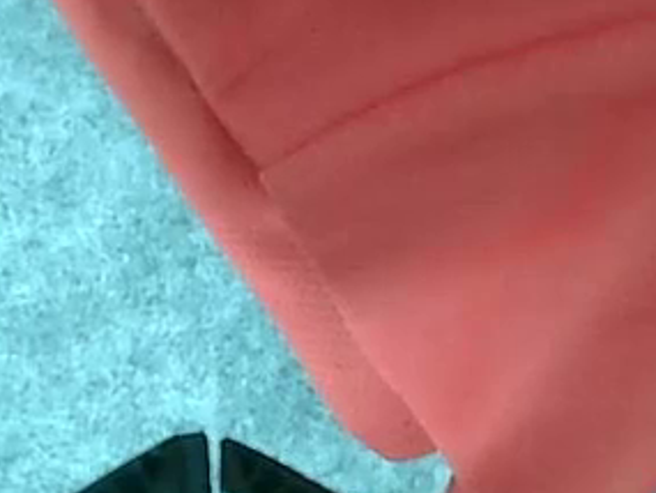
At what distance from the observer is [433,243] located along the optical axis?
155mm

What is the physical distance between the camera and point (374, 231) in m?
0.154

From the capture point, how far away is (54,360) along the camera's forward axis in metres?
0.165

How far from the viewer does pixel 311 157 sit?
14.9 cm

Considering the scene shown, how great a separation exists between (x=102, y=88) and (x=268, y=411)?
62 mm

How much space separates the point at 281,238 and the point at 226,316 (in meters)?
0.020

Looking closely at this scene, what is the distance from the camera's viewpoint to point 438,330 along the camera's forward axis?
15.7 centimetres

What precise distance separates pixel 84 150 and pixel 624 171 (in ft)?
0.257

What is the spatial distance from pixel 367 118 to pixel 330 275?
0.024m

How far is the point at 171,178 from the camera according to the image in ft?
0.501

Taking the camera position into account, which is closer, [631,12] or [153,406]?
[631,12]

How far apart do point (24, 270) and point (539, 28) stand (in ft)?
0.274

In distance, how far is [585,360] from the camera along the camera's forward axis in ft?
0.503

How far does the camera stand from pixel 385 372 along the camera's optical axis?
0.518ft

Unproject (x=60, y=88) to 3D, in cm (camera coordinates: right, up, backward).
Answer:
(-3.7, 2.2, -14.5)

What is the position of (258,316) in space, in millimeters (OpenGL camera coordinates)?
(-11, -11, -167)

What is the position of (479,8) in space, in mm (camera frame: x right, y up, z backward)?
(21, 33, -145)

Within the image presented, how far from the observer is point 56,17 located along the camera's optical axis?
140mm

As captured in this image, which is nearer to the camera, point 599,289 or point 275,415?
point 599,289

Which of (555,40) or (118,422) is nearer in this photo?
(555,40)

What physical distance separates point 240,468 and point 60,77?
0.061 meters
